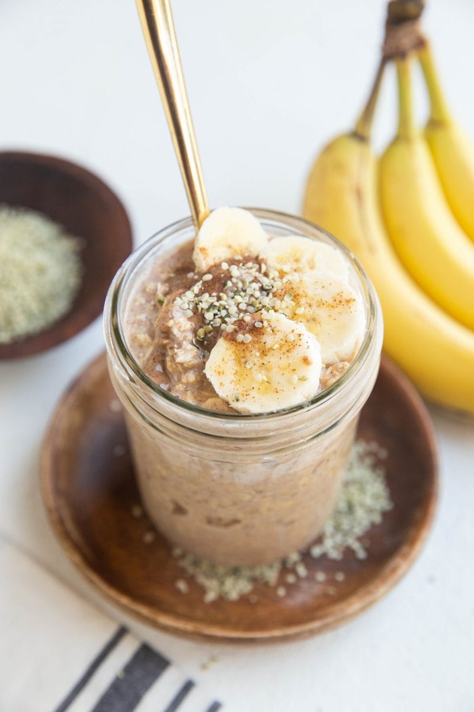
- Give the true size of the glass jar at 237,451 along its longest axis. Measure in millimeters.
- I make the glass jar at 237,451 about 110mm.
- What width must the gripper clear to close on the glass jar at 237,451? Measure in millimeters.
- Close to 72mm.
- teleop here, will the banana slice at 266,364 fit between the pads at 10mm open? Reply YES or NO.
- NO
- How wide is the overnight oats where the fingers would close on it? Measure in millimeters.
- Something like 80mm.
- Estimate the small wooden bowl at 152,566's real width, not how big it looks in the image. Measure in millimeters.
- Close to 138mm.
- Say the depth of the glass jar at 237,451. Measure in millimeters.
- Close to 339mm.
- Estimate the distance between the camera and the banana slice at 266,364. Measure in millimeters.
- Close to 336mm.
